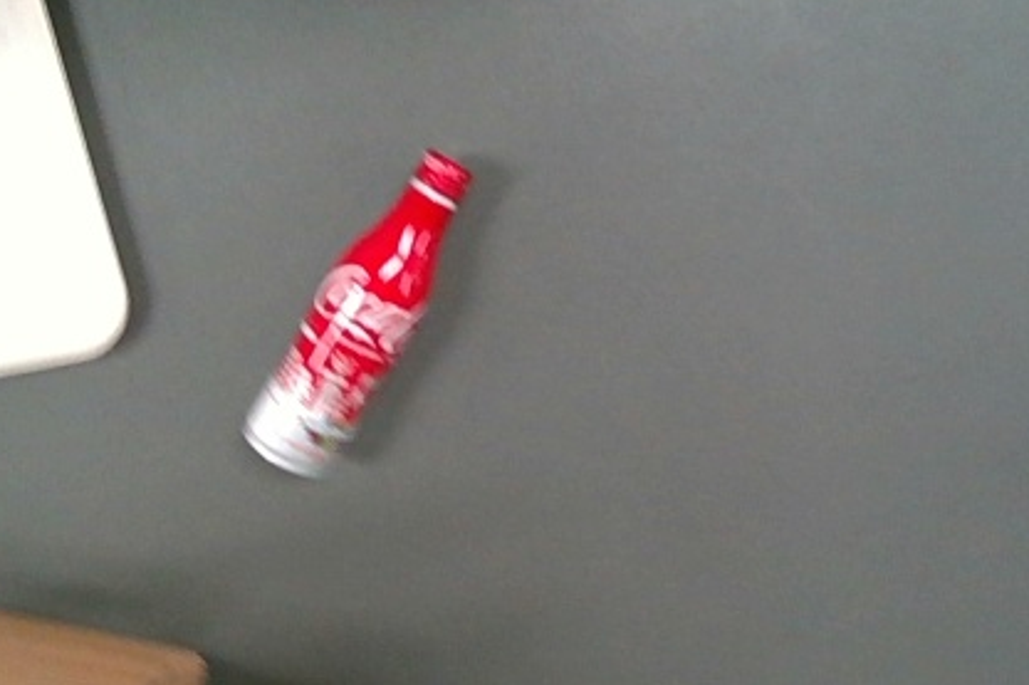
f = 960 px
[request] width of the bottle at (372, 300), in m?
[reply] Approx. 0.054 metres.
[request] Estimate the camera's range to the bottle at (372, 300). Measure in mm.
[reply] Approx. 492 millimetres.
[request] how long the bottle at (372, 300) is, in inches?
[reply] Approx. 7.3 inches.
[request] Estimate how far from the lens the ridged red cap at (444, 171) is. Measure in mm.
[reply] Approx. 492 millimetres.
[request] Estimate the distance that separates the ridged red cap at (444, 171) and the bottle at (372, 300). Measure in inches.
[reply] Approx. 3.0 inches.
